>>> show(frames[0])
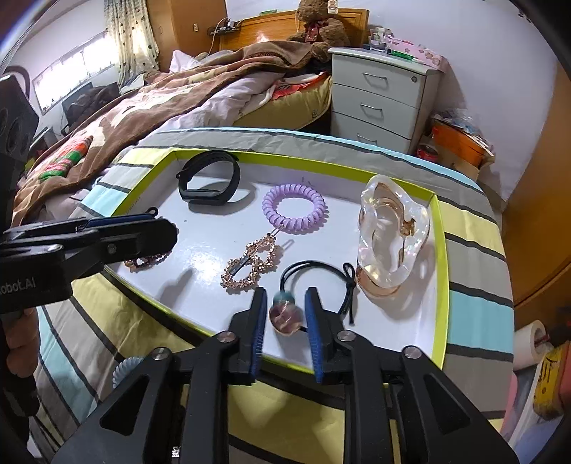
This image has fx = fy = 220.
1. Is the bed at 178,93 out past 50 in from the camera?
No.
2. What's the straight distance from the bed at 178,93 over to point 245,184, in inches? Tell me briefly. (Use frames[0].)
From the bed at 178,93 to point 245,184 it is 37.2 in.
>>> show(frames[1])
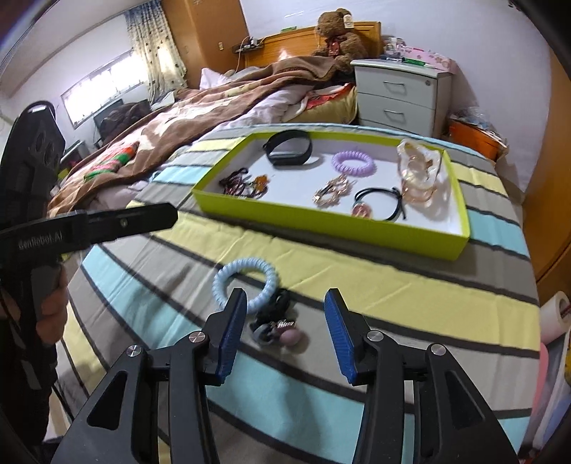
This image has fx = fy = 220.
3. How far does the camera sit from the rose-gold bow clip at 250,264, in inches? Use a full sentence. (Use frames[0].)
The range from the camera to the rose-gold bow clip at 250,264 is 6.3 in.
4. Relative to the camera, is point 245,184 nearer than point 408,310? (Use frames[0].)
No.
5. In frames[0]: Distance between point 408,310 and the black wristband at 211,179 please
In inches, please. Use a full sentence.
The straight-line distance between point 408,310 and the black wristband at 211,179 is 8.8 in.
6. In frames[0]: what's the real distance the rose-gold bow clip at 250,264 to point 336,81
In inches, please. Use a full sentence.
Measured in 3D, the distance from the rose-gold bow clip at 250,264 to point 336,81 is 35.9 in.
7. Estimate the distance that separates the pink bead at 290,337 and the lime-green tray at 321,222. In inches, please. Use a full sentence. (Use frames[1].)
Measured point to point, the pink bead at 290,337 and the lime-green tray at 321,222 are 3.7 in apart.
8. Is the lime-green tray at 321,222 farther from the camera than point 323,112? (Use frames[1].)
No.
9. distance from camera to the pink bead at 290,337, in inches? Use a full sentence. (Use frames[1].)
Measured from the camera, the pink bead at 290,337 is 5.2 in away.
